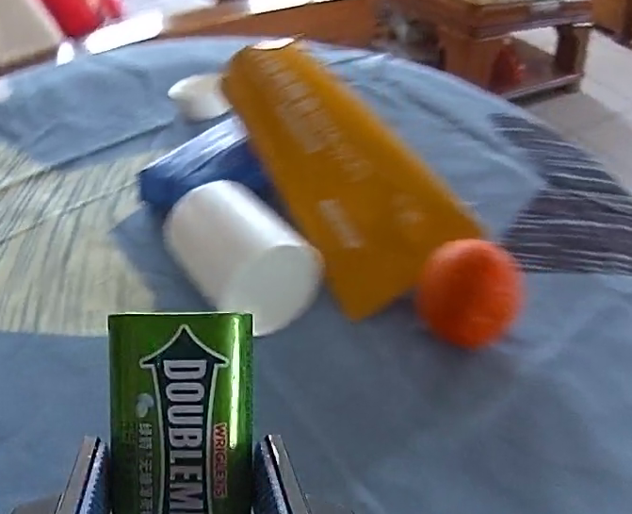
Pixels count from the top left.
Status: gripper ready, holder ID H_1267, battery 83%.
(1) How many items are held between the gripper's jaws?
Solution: There is one item held between the jaws.
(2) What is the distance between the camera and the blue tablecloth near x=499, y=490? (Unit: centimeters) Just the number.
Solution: 17.8
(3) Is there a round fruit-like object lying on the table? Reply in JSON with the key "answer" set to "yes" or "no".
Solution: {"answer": "yes"}
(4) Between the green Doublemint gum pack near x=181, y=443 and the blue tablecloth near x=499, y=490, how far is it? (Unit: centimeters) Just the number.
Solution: 12.3
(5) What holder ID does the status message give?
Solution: H_1267
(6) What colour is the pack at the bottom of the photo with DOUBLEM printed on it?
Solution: The pack is green.
